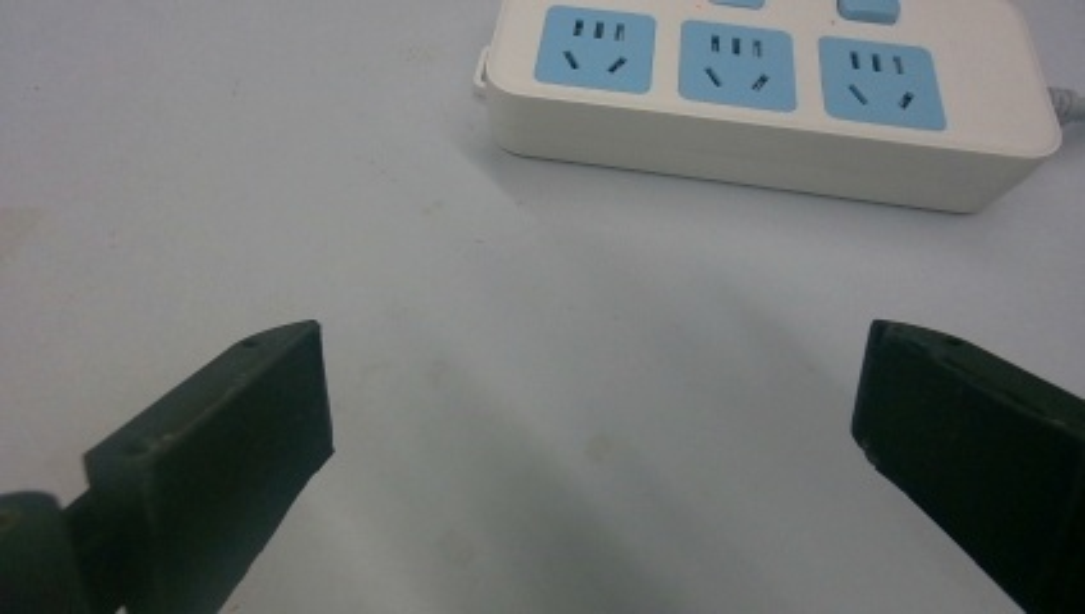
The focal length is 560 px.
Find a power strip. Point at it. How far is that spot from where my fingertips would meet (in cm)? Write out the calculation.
Where the fingertips would meet: pixel (585, 338), depth ≈ 11.2 cm
Power strip: pixel (768, 98), depth ≈ 15.9 cm
Ahead = object depth - fingertip depth = 15.9 - 11.2 = 4.7 cm
Right of the fingertips ≈ 5.6 cm
Down from the fingertips ≈ -6.6 cm
Straight-line distance = √(ahead² + right² + down²) = √(4.7² + 5.6² + (-6.6)²) = 9.8 cm
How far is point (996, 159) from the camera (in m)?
0.155
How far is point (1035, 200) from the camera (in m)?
0.182
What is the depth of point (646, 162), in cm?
17.7
